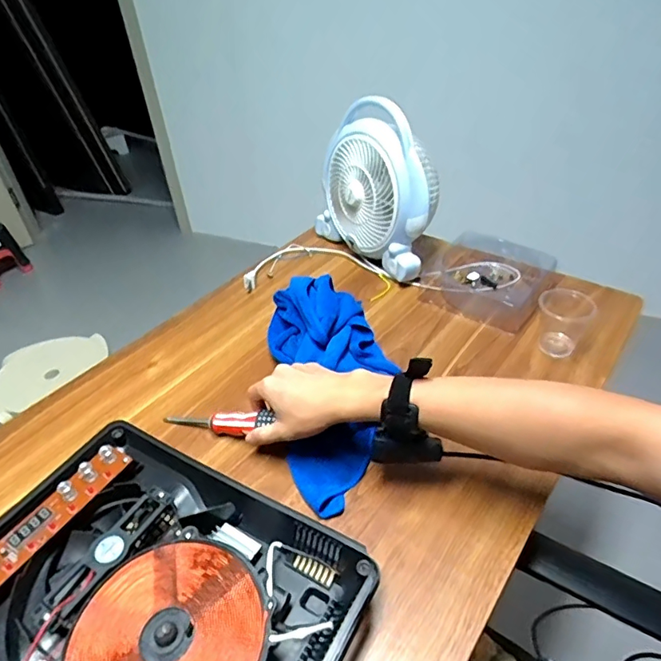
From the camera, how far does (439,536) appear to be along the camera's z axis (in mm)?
499

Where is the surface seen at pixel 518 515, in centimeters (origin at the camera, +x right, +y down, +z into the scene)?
(19.3, 19.0, 51.5)

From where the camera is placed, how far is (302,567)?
467mm

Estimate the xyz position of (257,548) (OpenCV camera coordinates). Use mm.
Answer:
(-68, 202, 466)

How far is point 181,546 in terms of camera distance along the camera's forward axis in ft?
1.480

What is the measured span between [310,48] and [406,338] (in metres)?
1.136

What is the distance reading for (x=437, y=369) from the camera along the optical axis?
0.739 m

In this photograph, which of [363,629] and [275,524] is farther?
[275,524]

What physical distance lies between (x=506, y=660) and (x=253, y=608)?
1.137 ft

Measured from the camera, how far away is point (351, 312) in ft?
2.362

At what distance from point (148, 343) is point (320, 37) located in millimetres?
1109

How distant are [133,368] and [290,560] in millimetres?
386

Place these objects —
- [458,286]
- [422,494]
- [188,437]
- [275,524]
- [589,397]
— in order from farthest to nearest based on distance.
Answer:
[458,286], [188,437], [422,494], [275,524], [589,397]

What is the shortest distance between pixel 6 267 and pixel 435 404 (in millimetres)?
2651

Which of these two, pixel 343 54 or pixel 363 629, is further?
pixel 343 54

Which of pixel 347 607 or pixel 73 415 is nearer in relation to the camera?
pixel 347 607

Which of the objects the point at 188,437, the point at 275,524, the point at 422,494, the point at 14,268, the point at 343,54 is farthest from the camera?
the point at 14,268

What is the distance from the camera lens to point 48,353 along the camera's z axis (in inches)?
47.34

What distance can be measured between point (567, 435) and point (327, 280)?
1.350 ft

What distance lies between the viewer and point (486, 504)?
526 millimetres

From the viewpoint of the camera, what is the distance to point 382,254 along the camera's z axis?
2.848 feet

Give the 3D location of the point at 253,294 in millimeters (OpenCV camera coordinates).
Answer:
(-133, -62, 870)

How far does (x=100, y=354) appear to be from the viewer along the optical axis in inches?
48.26
